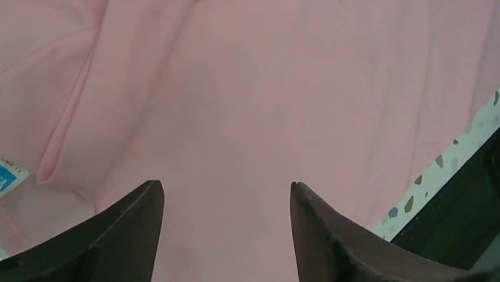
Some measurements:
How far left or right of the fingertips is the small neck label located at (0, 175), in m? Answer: Best guess: 0.132m left.
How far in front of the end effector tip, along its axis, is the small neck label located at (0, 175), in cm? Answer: 4.0cm more.
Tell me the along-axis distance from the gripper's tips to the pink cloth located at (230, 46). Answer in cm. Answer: The pink cloth located at (230, 46): 15.0cm.
